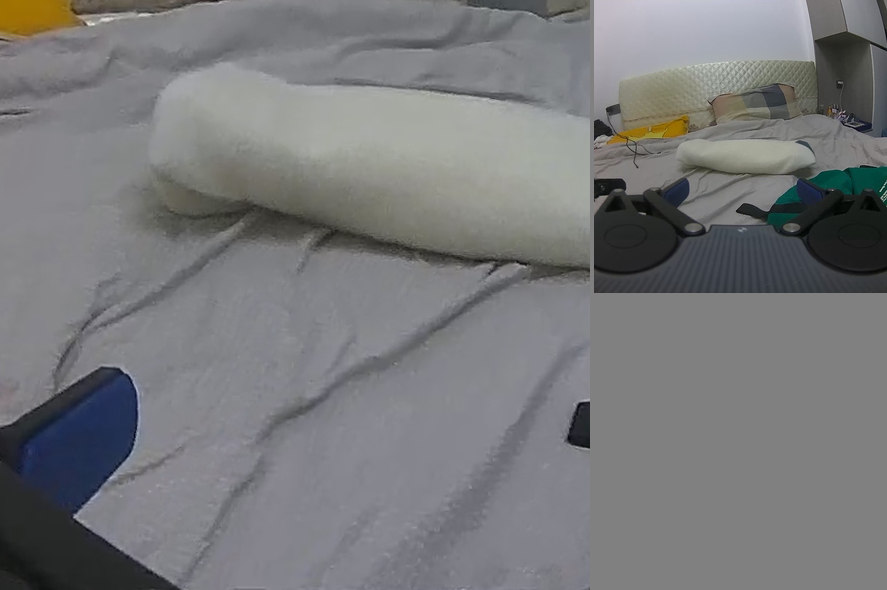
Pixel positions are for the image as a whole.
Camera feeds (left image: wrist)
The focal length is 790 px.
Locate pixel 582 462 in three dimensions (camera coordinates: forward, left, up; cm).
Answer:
(39.6, -14.9, -9.2)

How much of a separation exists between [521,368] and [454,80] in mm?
524

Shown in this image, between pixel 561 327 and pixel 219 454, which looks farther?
pixel 561 327

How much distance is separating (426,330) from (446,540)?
0.163 meters

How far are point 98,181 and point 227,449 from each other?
353 millimetres

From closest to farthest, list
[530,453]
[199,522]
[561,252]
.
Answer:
[199,522]
[530,453]
[561,252]

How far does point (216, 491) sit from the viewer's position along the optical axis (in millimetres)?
349

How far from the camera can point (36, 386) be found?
0.409 metres

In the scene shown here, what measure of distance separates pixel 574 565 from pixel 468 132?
34.6 centimetres

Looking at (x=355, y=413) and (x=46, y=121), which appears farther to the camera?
(x=46, y=121)

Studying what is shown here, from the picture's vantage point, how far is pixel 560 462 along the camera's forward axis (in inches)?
15.61

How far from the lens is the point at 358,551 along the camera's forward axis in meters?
0.341

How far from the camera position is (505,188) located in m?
0.562

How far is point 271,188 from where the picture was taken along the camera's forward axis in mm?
571

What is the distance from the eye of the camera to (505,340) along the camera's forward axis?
484mm

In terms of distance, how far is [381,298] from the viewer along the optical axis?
0.516 metres

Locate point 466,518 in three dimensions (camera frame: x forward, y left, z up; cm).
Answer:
(36.5, -8.0, -10.9)
